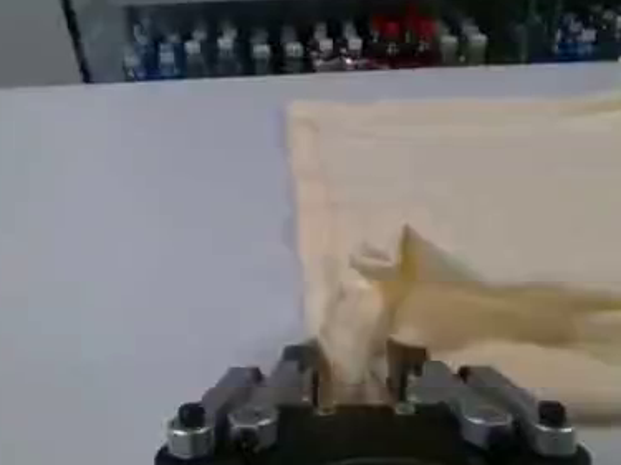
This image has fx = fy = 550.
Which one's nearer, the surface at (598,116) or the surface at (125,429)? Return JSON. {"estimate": "surface at (125,429)"}
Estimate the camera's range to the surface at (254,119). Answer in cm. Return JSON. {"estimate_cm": 43.6}
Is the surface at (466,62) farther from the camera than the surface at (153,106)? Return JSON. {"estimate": true}
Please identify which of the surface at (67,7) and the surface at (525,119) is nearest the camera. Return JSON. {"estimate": "surface at (525,119)"}
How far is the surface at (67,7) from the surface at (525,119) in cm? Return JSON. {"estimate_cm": 96.5}
